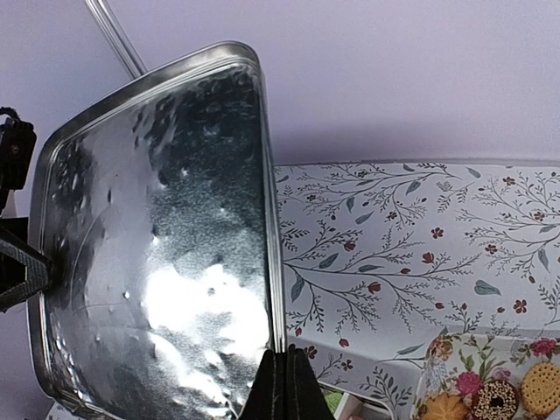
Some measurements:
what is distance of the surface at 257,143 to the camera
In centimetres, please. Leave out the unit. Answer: 12.1
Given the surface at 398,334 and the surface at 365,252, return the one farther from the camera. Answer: surface at 365,252
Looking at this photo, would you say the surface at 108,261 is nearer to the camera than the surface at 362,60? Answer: Yep
